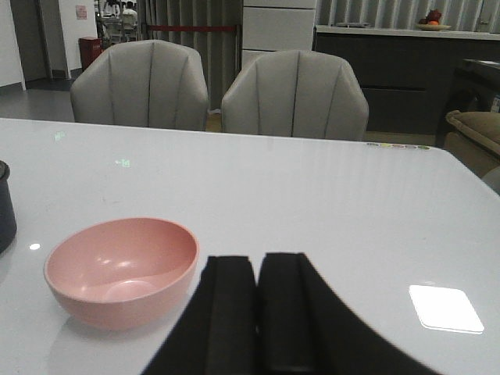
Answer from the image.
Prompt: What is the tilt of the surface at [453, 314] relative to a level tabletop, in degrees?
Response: 0

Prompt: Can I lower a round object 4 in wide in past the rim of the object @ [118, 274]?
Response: Yep

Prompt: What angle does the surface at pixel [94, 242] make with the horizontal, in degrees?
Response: 45

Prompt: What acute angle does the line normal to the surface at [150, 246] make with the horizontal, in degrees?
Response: 33

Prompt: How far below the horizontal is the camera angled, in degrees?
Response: 24

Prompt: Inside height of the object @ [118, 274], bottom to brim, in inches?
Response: 2

